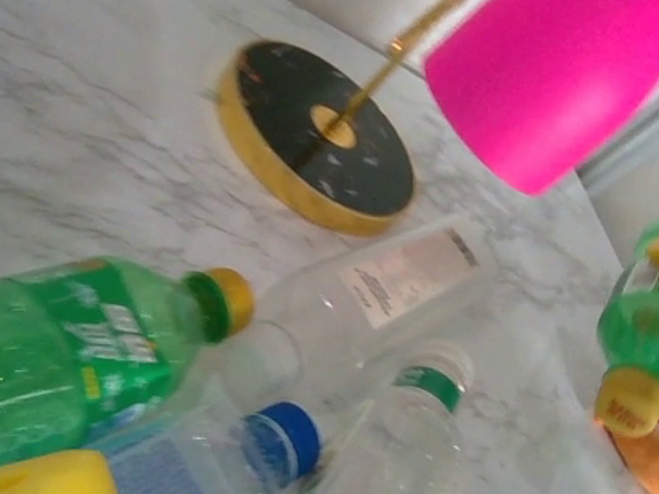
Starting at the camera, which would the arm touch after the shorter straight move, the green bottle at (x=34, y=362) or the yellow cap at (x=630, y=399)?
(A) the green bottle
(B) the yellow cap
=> A
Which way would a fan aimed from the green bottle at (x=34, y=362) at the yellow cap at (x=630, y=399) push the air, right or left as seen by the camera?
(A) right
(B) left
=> A
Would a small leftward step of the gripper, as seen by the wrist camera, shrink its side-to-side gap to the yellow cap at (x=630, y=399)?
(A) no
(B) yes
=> A
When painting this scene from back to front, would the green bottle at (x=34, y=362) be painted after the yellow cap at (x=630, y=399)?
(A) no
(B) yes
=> B
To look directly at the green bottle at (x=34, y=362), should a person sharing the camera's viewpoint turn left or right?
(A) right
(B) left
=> B
